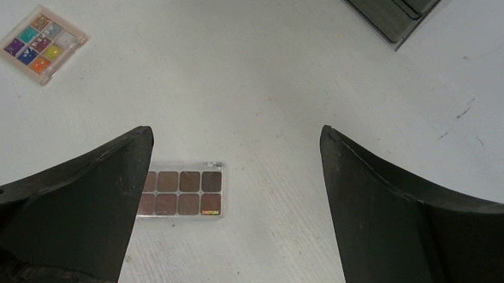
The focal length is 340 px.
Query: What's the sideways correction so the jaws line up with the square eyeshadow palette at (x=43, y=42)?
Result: Left: 22.5 cm
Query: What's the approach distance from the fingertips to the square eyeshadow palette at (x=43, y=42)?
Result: 19.8 cm
